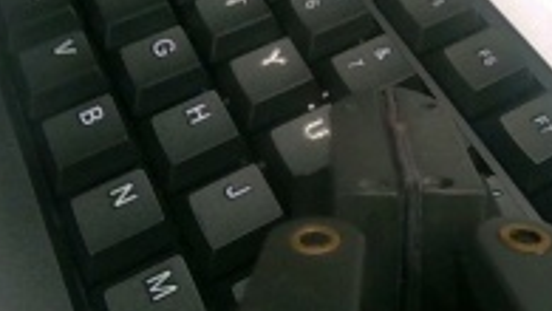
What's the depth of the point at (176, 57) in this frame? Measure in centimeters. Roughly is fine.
13 cm
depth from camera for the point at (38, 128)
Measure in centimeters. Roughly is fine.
13 cm
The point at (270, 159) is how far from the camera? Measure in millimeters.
121 mm
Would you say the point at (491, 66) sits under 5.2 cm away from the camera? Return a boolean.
false
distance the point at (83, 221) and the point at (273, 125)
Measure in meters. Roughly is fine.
0.04 m
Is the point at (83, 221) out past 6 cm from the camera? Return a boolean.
true
